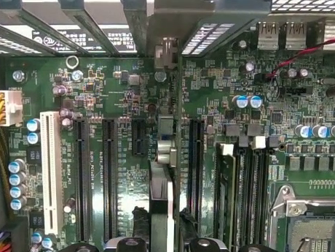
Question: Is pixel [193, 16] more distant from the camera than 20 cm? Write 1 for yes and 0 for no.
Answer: 0

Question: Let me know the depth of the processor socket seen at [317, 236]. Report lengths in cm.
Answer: 21.8

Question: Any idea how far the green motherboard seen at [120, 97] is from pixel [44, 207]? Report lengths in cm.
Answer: 9.3

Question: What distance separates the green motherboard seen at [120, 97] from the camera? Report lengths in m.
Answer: 0.202

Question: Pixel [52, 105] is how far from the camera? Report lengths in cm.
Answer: 19.9

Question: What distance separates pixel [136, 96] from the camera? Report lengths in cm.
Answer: 20.3

